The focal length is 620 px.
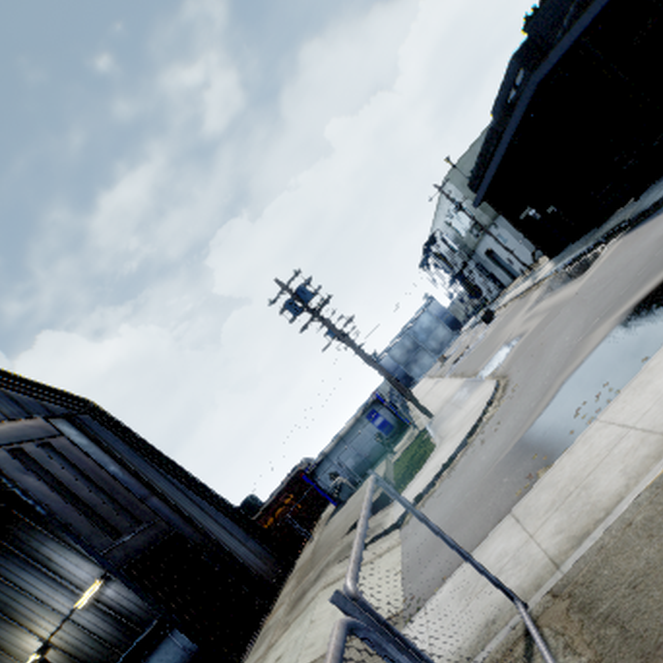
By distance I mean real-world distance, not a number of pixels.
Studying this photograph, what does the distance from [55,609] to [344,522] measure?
1435cm

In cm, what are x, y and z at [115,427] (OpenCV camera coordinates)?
(-891, 423, 2613)

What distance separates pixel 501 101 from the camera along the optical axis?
1454 inches

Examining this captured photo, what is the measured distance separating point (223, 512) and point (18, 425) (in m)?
9.22

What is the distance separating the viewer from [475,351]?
128 ft

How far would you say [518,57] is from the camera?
107 ft

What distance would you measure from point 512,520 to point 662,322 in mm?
4642

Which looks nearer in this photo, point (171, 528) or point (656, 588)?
point (656, 588)

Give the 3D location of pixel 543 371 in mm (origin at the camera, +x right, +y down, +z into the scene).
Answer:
(5603, 1145, 15950)

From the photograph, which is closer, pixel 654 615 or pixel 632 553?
pixel 654 615

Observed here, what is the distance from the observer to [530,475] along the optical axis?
10.1 meters

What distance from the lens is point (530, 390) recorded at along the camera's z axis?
15.5 metres

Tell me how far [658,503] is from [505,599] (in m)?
2.16

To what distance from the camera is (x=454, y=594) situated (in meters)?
8.15

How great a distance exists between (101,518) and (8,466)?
3000mm

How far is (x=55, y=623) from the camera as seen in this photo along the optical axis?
87.2ft

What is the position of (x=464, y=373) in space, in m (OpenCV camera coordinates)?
(7.63, 2.61, 34.78)

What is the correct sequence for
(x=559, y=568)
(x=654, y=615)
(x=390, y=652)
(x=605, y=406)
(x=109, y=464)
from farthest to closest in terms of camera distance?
(x=109, y=464)
(x=605, y=406)
(x=559, y=568)
(x=654, y=615)
(x=390, y=652)

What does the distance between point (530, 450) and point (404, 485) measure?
9661mm

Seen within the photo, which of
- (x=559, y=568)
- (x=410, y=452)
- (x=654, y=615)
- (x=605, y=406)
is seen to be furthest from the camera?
(x=410, y=452)

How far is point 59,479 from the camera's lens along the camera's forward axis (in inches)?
752

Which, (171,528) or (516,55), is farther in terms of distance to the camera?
(516,55)

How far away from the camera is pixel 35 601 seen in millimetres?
26337
